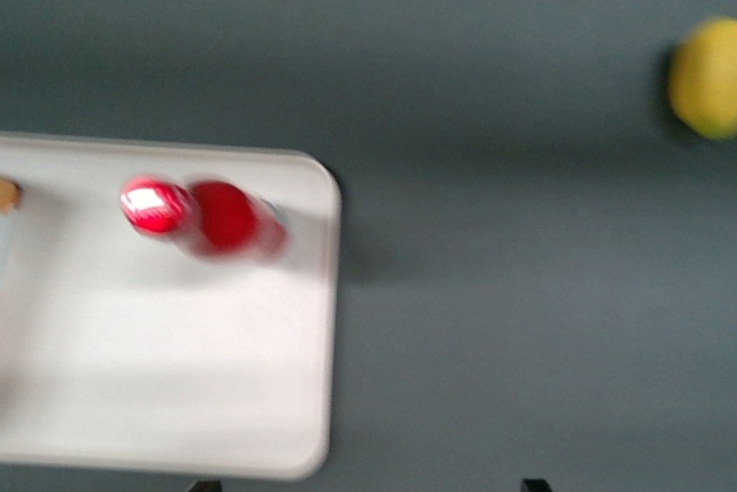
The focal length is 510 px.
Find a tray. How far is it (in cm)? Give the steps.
Location: (171, 381)
Edge pixels: (139, 469), (160, 145)
Apparent size = √((160 - 139)² + (469 - 145)²) = 325 px
Physical size ≈ 27.3 cm
Distance from the camera = focal length · physical size / apparent size = 510 · 27.3 / 325 = 42.8 cm
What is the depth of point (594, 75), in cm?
41.7
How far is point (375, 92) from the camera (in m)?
0.42
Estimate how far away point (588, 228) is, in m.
0.42
